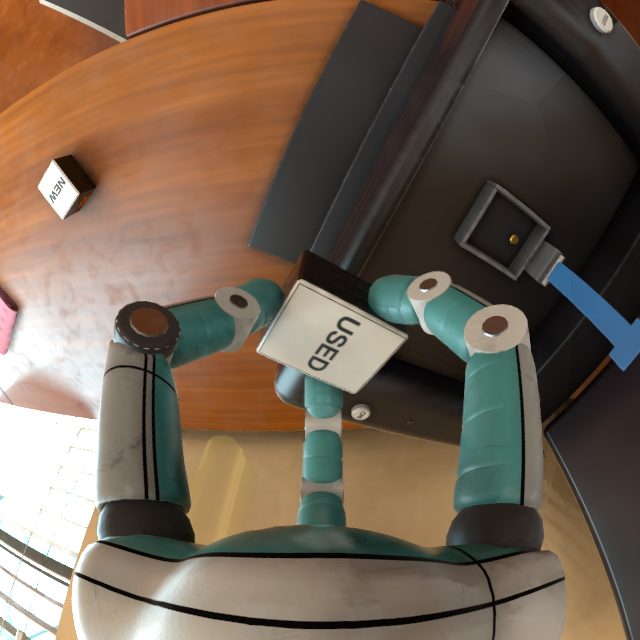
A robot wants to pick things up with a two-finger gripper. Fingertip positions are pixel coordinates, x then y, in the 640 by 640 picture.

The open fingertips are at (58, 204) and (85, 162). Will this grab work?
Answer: Yes

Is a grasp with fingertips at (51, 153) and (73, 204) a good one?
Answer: No

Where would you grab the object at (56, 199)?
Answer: [[51, 159], [93, 211]]

